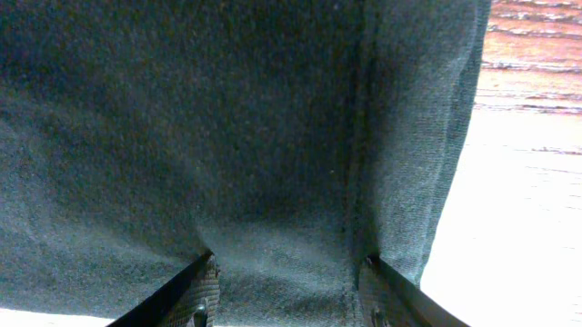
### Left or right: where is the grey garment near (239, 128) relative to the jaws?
left

